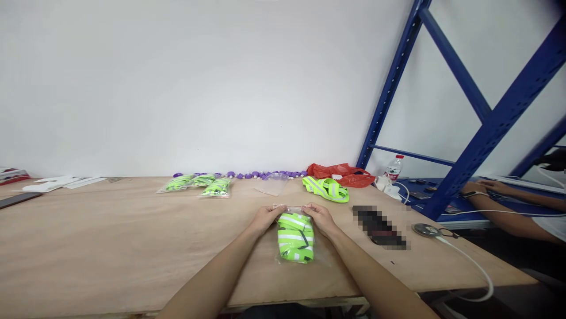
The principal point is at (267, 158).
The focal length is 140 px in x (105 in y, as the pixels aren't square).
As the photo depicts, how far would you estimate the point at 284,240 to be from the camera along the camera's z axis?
1.127 ft

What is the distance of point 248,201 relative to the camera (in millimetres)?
559

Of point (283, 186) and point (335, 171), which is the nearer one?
point (283, 186)

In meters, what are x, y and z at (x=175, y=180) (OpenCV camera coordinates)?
(-0.463, 0.147, 0.688)

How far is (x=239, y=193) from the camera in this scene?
2.022 feet

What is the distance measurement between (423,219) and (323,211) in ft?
1.31

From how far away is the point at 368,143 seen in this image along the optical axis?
758 mm

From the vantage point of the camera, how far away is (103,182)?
2.348 ft

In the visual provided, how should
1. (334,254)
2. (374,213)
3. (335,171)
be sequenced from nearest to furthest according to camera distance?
1. (334,254)
2. (374,213)
3. (335,171)

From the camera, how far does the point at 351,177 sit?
723 mm

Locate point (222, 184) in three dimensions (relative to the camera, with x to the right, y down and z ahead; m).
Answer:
(-0.204, 0.157, 0.619)

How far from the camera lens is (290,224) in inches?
14.44

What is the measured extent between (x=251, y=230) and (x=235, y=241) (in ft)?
0.16

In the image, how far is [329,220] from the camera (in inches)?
15.06

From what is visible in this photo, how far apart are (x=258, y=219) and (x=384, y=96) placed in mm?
879

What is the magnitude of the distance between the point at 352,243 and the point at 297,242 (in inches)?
5.06

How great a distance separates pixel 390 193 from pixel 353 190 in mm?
170

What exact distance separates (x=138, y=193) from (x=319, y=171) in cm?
87.3

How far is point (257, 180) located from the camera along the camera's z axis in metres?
0.73

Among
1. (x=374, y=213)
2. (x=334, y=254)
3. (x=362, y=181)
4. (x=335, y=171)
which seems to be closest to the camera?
(x=334, y=254)

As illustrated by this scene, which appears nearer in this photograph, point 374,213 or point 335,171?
point 374,213

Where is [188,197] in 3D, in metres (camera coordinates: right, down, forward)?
(-0.338, 0.221, 0.580)

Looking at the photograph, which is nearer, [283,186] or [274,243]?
[274,243]
